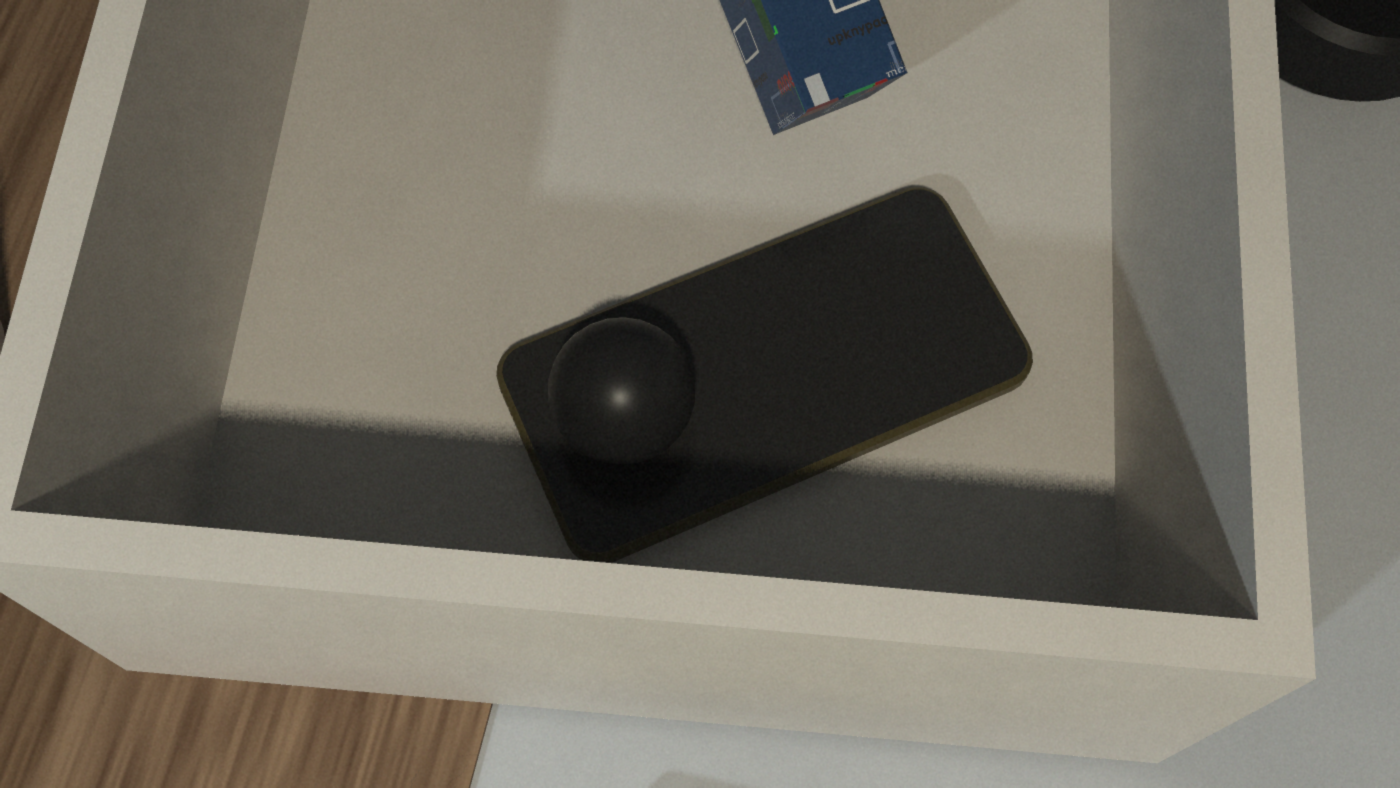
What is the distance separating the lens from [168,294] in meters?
0.428

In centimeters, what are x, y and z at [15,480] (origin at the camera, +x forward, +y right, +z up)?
(34.7, -15.3, -1.9)

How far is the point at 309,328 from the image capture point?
0.490 meters

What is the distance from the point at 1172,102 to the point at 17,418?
0.318m

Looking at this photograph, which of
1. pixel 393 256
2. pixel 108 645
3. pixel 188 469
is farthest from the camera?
pixel 393 256

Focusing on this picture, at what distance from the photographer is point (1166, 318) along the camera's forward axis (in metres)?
0.431

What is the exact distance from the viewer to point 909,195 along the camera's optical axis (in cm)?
50.0

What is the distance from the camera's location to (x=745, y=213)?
0.507m

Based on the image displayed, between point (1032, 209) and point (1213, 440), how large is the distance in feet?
0.485

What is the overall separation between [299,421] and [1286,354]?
286 millimetres

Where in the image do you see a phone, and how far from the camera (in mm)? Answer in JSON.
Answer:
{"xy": [784, 369], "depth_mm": 477}

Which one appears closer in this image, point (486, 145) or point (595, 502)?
point (595, 502)

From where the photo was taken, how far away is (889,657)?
350mm

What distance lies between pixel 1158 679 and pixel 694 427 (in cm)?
17.0

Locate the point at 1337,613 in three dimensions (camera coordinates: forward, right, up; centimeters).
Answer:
(46.5, 19.1, -6.6)

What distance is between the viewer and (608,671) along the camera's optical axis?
15.44 inches

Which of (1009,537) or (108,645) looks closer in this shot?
(108,645)

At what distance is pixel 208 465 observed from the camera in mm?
472
